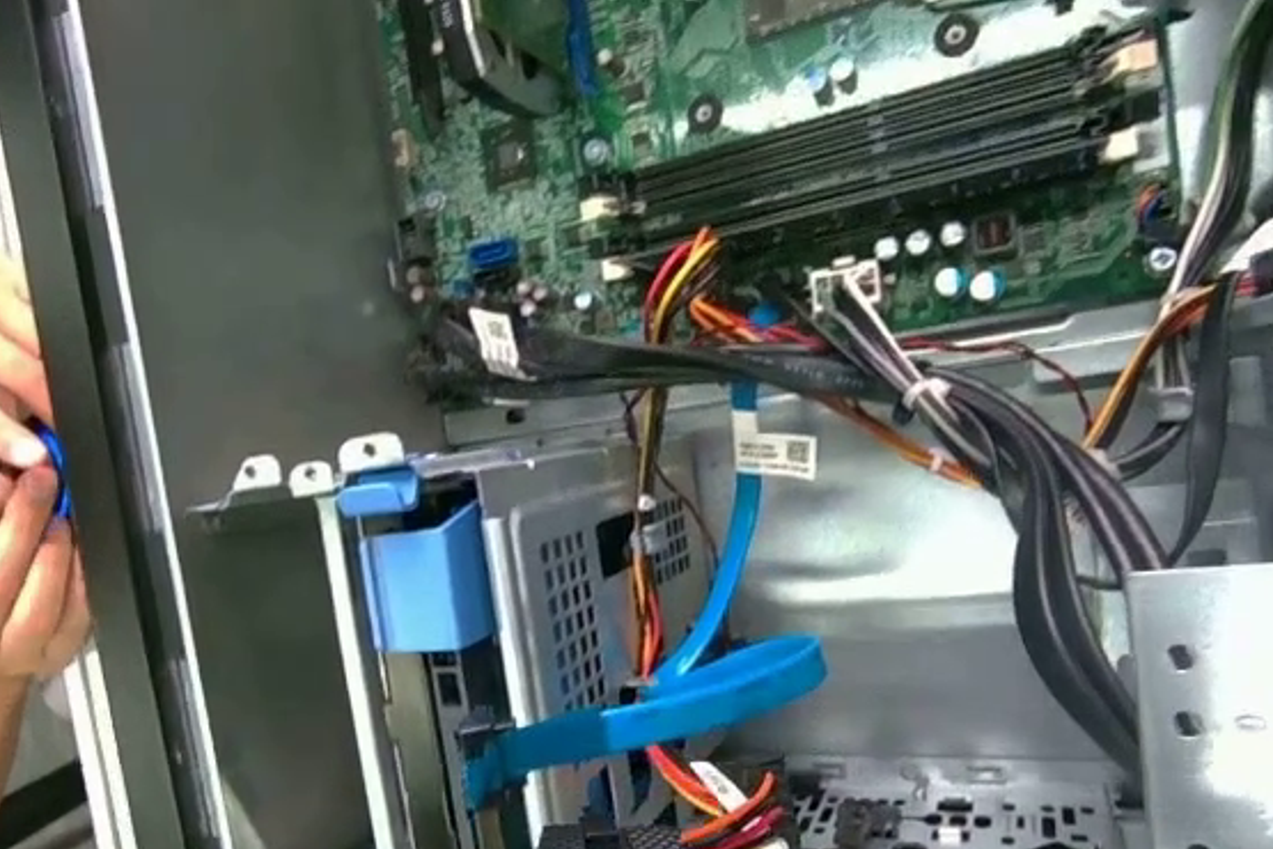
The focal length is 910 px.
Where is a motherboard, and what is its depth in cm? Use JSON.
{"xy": [948, 127], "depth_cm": 25.5}
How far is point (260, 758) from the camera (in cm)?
24.3
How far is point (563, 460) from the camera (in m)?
0.23
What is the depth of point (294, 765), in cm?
26.0
